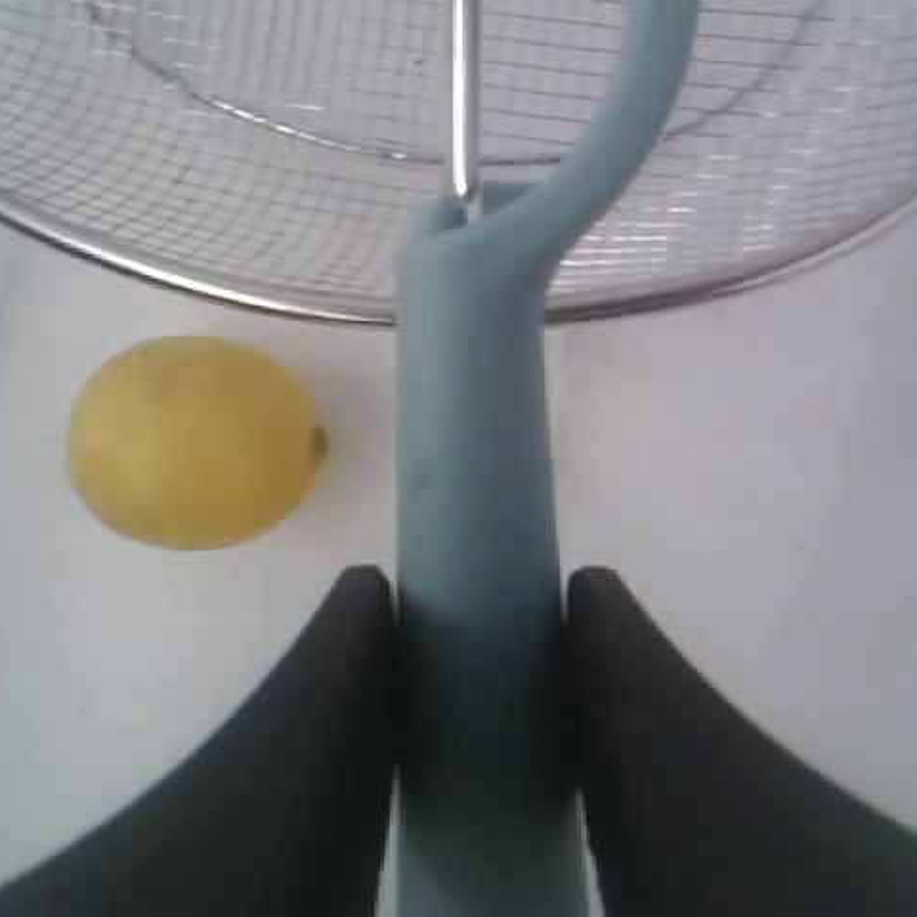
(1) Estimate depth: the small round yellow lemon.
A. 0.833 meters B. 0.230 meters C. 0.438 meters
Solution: B. 0.230 meters
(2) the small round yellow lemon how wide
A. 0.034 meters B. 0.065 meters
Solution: B. 0.065 meters
